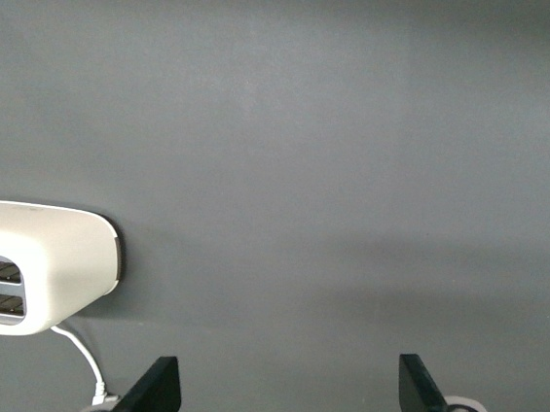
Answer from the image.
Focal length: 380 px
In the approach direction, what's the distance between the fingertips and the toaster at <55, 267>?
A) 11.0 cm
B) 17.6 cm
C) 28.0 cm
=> C) 28.0 cm
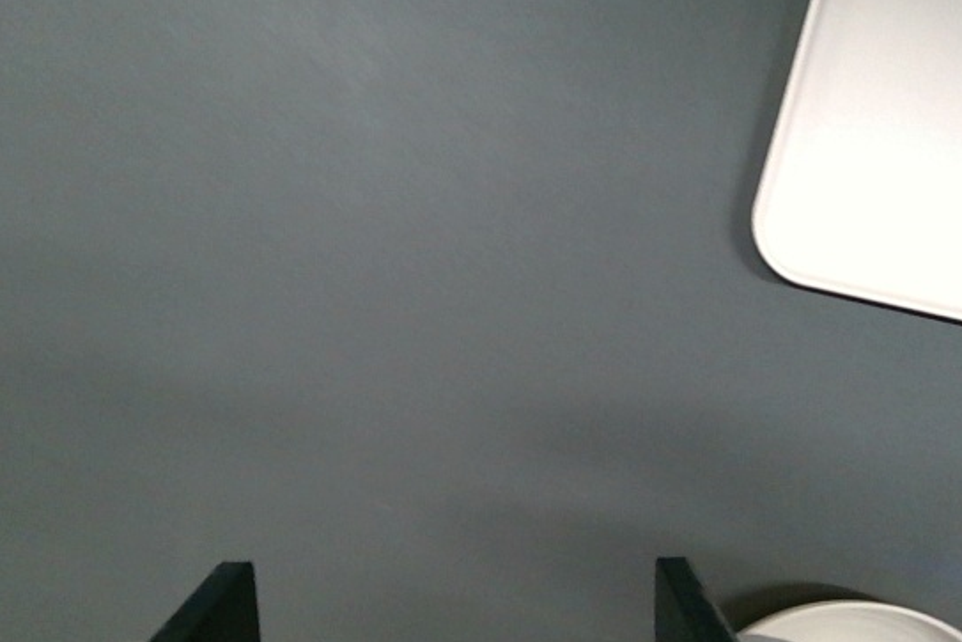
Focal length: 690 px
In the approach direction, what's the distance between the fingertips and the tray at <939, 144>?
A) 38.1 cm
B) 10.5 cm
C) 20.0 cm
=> C) 20.0 cm
